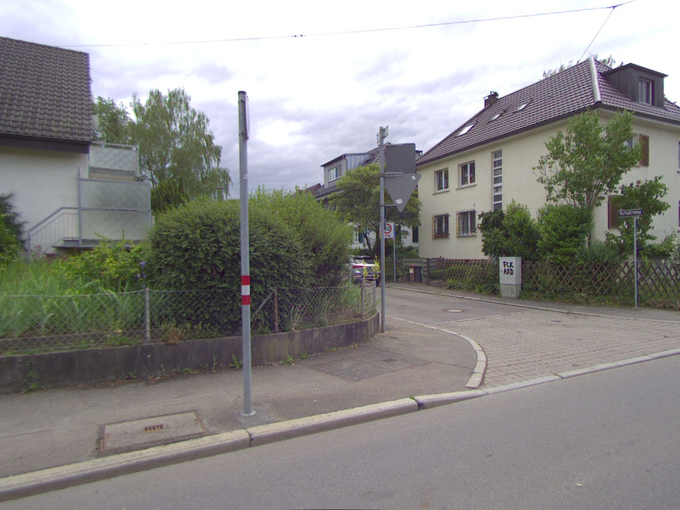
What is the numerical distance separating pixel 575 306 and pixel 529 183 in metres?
9.05

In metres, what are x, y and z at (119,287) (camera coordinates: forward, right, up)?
(5.45, -2.88, -0.41)

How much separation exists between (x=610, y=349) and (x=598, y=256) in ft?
24.0

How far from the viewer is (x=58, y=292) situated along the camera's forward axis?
4.86m

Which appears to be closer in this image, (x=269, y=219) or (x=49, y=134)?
(x=269, y=219)

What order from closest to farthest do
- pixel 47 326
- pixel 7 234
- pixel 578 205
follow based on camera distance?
1. pixel 47 326
2. pixel 7 234
3. pixel 578 205

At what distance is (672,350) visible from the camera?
25.1 ft

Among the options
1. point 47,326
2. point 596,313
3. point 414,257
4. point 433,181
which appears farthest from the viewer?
point 433,181

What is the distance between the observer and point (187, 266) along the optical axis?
544cm

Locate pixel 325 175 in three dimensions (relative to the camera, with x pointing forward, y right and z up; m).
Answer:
(40.58, -1.36, 7.39)

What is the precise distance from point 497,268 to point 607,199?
4.35 meters

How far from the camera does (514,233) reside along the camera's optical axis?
16.3m

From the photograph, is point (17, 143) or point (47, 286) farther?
point (17, 143)

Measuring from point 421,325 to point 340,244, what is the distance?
3500mm

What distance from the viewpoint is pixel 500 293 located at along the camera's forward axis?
52.5ft

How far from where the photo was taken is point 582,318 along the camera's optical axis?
35.9 ft

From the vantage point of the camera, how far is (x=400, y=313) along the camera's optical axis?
11897 millimetres

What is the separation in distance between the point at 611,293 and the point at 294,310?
11723 mm

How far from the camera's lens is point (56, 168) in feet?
42.9

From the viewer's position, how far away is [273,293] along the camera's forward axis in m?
6.11

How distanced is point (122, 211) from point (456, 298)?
11.5 meters

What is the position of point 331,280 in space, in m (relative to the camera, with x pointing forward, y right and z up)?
(7.51, -0.15, -0.44)
